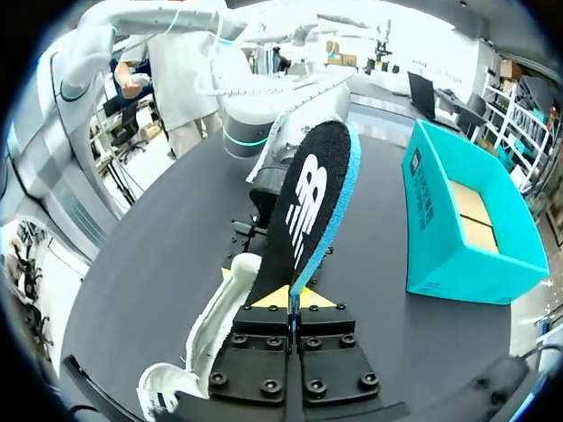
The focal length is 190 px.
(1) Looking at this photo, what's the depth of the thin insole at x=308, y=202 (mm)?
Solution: 100
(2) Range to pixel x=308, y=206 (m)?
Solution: 0.099
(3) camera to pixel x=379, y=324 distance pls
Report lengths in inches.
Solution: 8.0
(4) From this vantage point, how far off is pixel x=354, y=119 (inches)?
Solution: 26.4
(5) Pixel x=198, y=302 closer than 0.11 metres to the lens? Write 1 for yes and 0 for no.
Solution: 0
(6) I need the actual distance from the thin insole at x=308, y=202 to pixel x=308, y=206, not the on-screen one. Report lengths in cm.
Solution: 0.2
